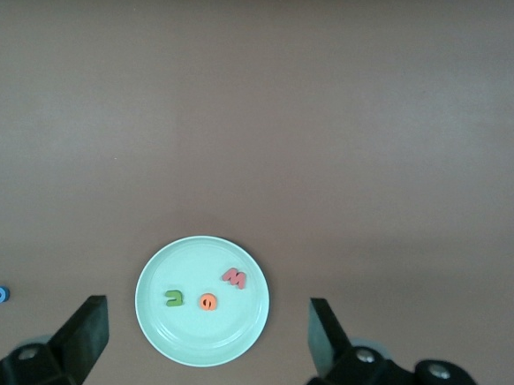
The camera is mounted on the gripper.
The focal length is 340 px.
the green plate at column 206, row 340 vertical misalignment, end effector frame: Down: 8.8 in.
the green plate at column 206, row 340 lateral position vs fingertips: Left: 1.1 in.
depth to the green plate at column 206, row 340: 20.6 in.
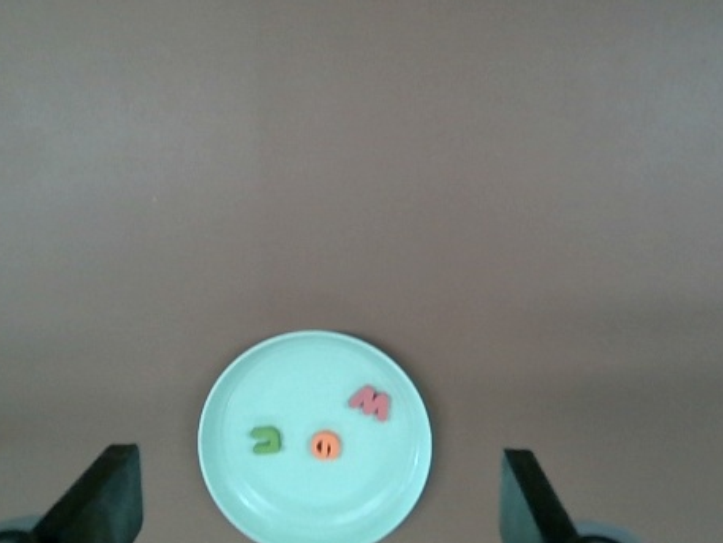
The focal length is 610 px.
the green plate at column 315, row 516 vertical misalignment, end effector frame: Down: 8.9 in.
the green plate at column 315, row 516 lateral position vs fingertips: Left: 1.2 in.
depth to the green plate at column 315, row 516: 21.2 in.
